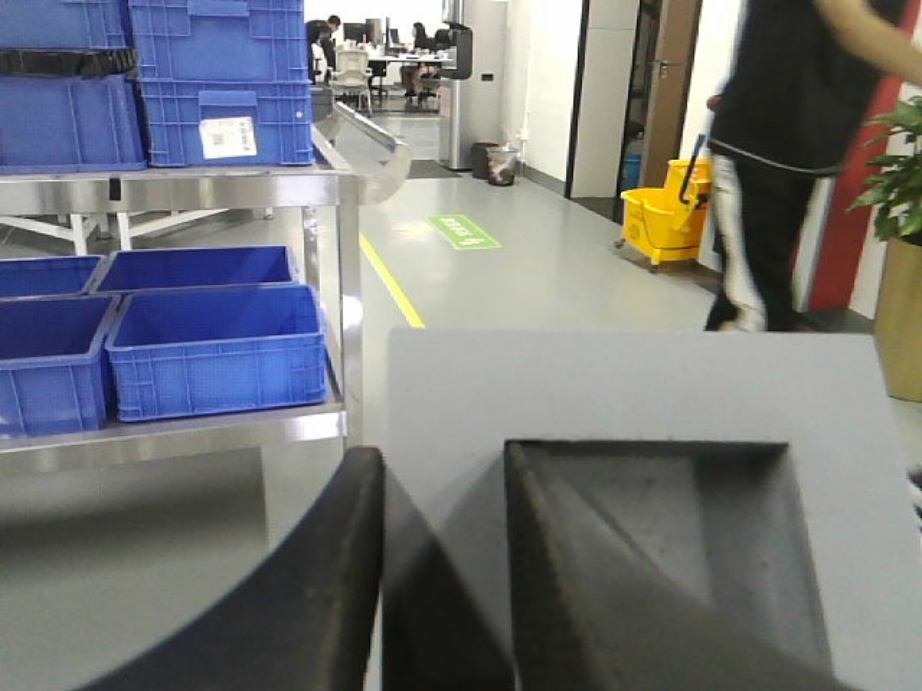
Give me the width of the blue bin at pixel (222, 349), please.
Best guess: 40 cm.
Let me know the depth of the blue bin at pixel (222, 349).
It's about 142 cm away.
